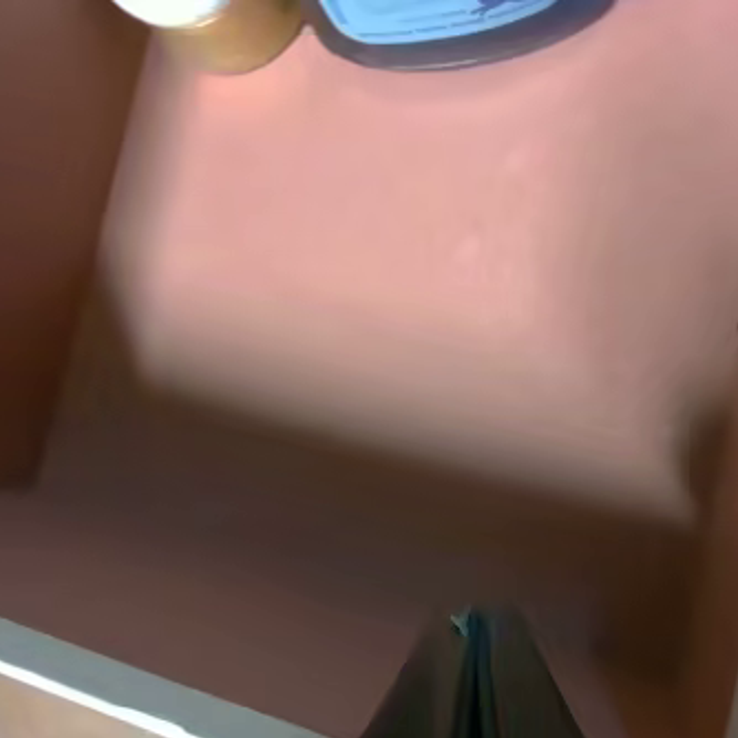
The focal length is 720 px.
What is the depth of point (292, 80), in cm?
20.3
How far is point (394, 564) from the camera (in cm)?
18.1
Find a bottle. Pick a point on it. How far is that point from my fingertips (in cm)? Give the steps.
Where the fingertips would meet: at (469, 658), depth ≈ 9.5 cm
Bottle: at (473, 36), depth ≈ 17.8 cm
Ahead = object depth - fingertip depth = 17.8 - 9.5 = 8.3 cm
Right of the fingertips ≈ 0.1 cm
Down from the fingertips ≈ -12.4 cm
Distance = √(ahead² + right² + down²) = √(8.3² + 0.1² + (-12.4)²) = 14.9 cm
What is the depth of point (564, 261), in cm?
17.8
